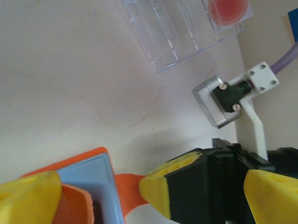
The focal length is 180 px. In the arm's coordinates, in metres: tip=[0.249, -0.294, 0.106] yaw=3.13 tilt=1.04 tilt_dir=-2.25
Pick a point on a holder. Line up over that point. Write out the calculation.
Holder: pixel (91, 173)
Where the gripper would land: (78, 176)
Offset right in the picture: about 0.010 m
Offset up in the picture: about 0.002 m
Picture right, in the arm's axes = (cos(yaw), sin(yaw)) = (cos(3.13), sin(3.13)) = (-1.000, 0.012)
Picture up, in the arm's axes = (-sin(yaw), cos(yaw)) = (-0.012, -1.000)
Move = offset right * picture right + offset up * picture up = 0.010 * (-1.000, 0.012) + 0.002 * (-0.012, -1.000) = (-0.010, -0.002) m
Goal = tip + move = (0.249, -0.294) + (-0.010, -0.002) = (0.239, -0.296) m
Length of the move = sqrt((-0.010)^2 + (-0.002)^2) = 0.010 m
Lined up before moving (within 0.02 m)? 0.010 < 0.02, so yes
